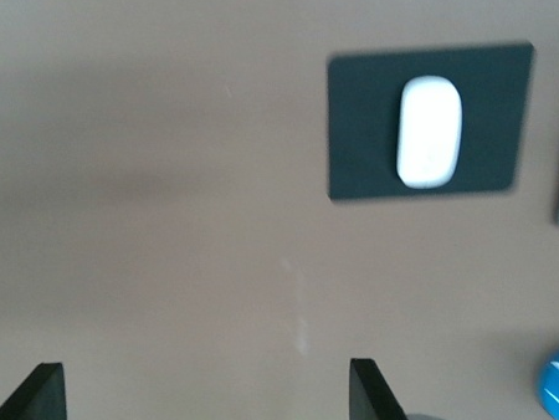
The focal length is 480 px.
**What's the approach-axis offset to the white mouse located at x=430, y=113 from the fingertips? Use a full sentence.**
Along the gripper's pointing direction, the white mouse located at x=430, y=113 lies ahead of the fingertips by 33.3 cm.

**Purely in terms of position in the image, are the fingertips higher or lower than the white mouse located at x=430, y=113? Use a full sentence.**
The fingertips are lower in the image.

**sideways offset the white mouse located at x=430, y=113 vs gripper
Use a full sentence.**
To line the gripper up with the white mouse located at x=430, y=113, it needs to move 20.3 cm right.

